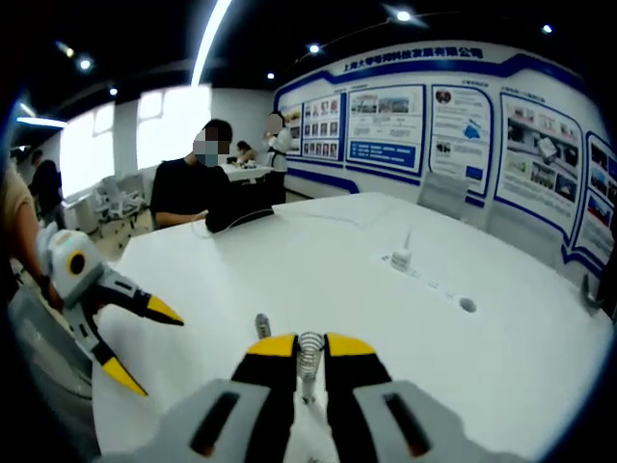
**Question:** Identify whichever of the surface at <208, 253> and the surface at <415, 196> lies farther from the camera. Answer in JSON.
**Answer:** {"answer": "surface at <415, 196>"}

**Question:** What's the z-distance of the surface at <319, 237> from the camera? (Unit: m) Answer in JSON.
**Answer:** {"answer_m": 0.52}

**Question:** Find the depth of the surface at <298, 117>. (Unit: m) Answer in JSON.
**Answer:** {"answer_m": 3.40}

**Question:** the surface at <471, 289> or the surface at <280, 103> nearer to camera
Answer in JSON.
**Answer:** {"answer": "surface at <471, 289>"}

